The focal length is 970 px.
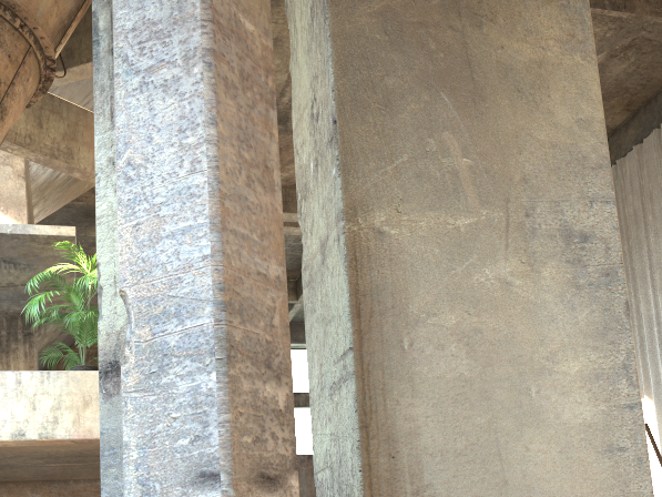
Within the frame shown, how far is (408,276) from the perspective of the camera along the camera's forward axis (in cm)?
338

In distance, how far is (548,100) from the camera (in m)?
3.79

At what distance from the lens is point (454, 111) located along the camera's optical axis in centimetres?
367

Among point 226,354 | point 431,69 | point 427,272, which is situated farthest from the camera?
point 431,69

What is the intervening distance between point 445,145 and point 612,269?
2.54ft

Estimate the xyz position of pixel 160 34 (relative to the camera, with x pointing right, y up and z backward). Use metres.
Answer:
(-0.44, 0.55, -2.70)

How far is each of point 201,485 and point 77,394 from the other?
821cm

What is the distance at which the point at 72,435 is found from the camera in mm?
9920

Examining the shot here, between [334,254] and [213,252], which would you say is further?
[334,254]

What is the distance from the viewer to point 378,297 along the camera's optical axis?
3326mm

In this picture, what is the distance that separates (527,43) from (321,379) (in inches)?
59.7

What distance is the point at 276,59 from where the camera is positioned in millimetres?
15031

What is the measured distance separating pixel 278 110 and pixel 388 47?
508 inches

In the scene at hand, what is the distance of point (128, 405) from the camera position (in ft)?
7.97

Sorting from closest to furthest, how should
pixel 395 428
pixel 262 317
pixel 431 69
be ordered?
pixel 262 317 → pixel 395 428 → pixel 431 69

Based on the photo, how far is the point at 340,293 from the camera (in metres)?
3.37

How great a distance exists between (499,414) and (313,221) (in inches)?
41.5

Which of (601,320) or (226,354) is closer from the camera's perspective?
(226,354)

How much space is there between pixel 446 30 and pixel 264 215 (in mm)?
1477

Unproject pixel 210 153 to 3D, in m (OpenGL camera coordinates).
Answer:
(-0.30, 0.23, -2.52)

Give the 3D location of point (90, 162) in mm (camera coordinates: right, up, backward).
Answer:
(-2288, 792, -9783)

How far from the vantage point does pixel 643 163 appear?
649 inches

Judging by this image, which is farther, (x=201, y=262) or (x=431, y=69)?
(x=431, y=69)
